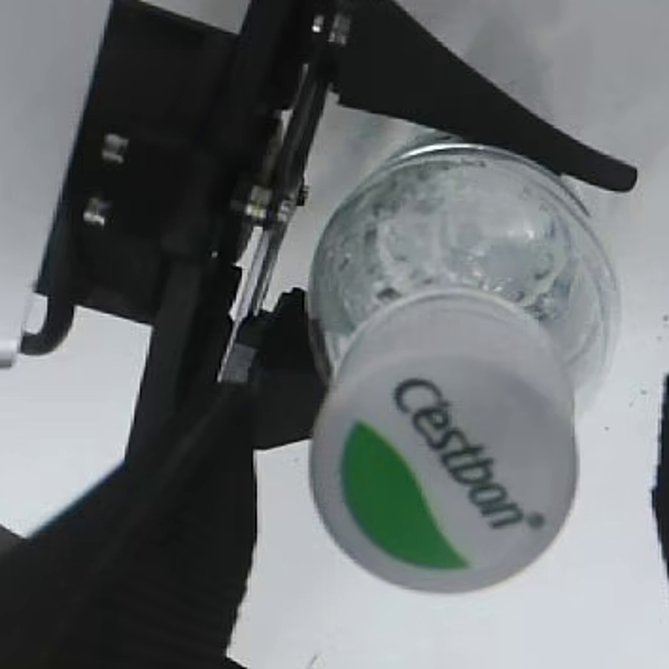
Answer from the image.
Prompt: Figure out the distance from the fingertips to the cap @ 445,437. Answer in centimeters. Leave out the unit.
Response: 1.1

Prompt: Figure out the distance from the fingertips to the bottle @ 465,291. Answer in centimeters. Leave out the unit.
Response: 2.1

